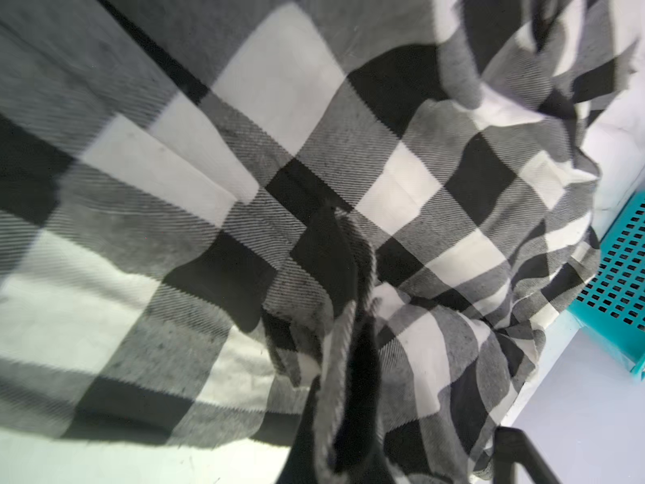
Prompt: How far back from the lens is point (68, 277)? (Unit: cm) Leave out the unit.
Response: 9.7

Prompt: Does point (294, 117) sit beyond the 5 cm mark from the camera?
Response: Yes.

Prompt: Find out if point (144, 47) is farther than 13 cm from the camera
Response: No.

